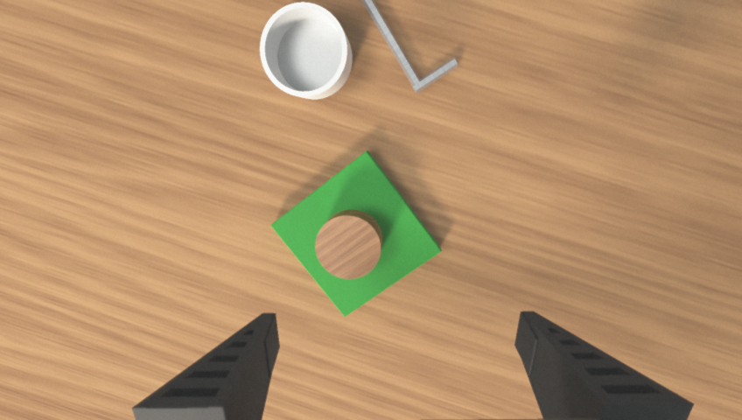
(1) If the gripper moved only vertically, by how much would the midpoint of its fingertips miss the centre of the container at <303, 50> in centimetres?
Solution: approximately 11.8 cm
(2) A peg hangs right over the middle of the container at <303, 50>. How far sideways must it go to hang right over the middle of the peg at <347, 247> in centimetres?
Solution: approximately 9.4 cm
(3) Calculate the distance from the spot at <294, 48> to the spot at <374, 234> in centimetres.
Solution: approximately 10.1 cm
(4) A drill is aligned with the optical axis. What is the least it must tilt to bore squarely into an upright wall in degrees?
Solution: approximately 77°
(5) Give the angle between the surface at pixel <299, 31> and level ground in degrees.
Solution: approximately 0°
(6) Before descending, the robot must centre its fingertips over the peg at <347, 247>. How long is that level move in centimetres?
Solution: approximately 3.1 cm
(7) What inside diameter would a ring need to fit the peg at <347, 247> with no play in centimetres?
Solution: approximately 3.2 cm
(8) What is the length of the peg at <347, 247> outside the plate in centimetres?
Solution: approximately 1.5 cm
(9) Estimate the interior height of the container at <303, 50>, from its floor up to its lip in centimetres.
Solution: approximately 1.7 cm
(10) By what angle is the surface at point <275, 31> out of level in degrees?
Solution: approximately 89°
